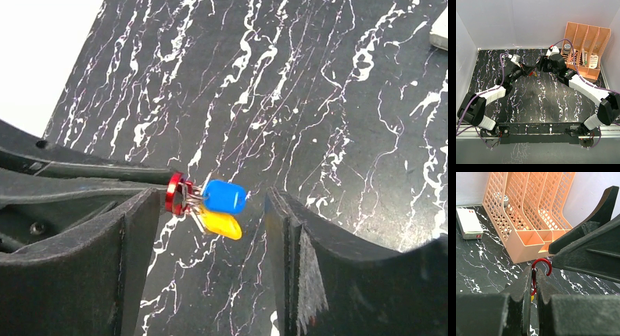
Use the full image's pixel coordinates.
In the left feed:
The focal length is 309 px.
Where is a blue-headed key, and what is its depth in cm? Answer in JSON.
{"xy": [227, 197], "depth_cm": 20.6}
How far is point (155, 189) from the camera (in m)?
0.137
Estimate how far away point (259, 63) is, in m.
0.442
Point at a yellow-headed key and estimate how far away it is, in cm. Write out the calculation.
Position in the image: (222, 225)
Opposite edges: (214, 233), (220, 213)
Span in pixels = √((220 − 214)² + (233 − 213)²) = 21 px
Physical span ≈ 1.5 cm
Distance = focal length × physical span / span in pixels = 309 × 1.5 / 21 = 22.1 cm
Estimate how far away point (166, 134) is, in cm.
48.2
